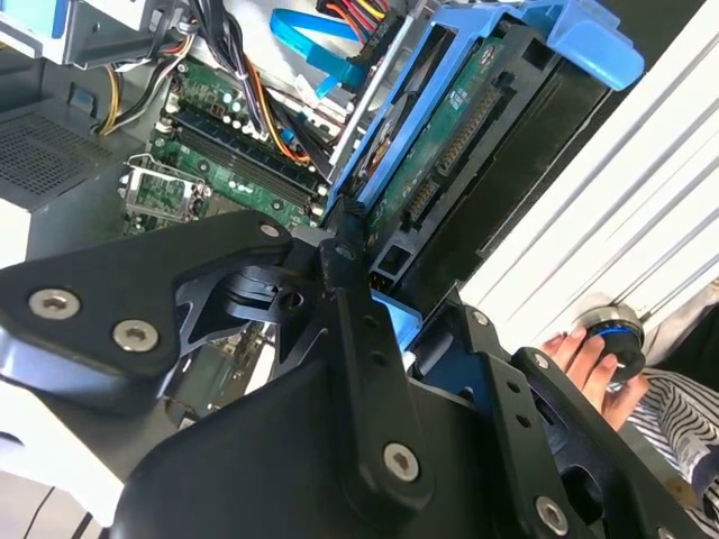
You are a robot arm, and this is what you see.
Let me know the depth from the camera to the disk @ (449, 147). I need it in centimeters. 11.3 centimetres
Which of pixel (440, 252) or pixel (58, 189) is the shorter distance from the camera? pixel (440, 252)
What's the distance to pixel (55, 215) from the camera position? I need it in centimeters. 31.8 centimetres
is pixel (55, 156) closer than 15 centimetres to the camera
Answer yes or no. no
